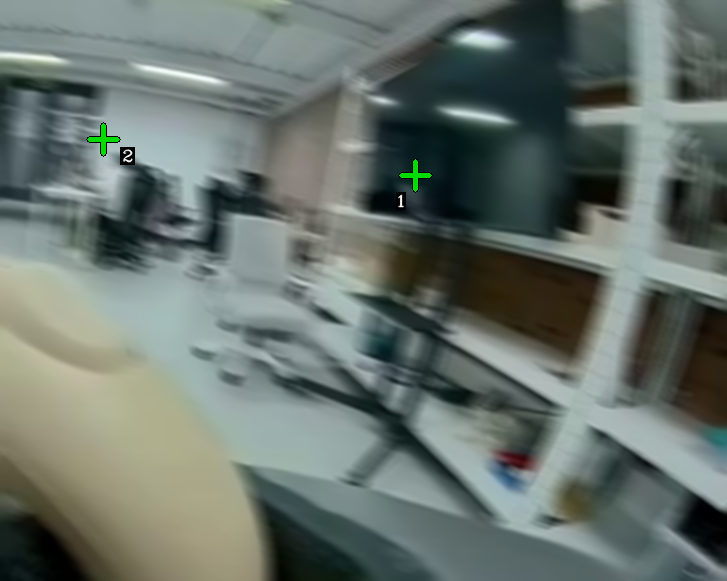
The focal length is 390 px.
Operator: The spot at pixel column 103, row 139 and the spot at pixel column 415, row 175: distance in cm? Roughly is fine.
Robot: 438
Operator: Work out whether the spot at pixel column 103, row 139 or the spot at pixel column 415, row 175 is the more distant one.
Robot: spot at pixel column 103, row 139
